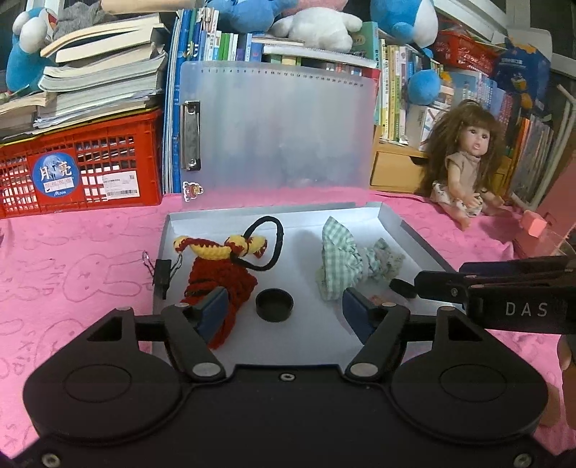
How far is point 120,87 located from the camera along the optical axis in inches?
10.72

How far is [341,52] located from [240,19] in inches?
7.11

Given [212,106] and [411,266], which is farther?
[212,106]

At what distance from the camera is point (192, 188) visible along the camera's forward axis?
0.369m

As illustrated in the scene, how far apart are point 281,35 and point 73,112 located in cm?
37.8

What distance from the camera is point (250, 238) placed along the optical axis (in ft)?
0.844

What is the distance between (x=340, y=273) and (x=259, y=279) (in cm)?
8.1

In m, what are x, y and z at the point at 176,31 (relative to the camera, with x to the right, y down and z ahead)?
(-0.153, -0.271, 0.278)

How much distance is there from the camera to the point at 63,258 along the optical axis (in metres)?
0.246

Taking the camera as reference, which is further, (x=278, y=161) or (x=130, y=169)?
(x=278, y=161)

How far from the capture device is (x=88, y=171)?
0.323 m

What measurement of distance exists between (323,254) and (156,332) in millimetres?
178

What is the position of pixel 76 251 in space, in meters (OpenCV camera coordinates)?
(-0.264, 0.031, 0.262)

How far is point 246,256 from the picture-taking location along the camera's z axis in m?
0.255

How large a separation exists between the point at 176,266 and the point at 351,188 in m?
0.327

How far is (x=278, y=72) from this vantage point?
1.142 feet

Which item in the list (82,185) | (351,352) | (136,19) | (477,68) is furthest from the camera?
(477,68)

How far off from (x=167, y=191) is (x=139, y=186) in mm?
53

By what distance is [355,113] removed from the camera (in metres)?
0.410

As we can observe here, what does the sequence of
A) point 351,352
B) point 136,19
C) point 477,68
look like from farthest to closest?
point 477,68
point 136,19
point 351,352

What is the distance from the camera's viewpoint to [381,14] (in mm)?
395

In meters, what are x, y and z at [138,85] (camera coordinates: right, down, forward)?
(-0.196, -0.187, 0.280)

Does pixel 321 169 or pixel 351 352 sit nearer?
pixel 351 352
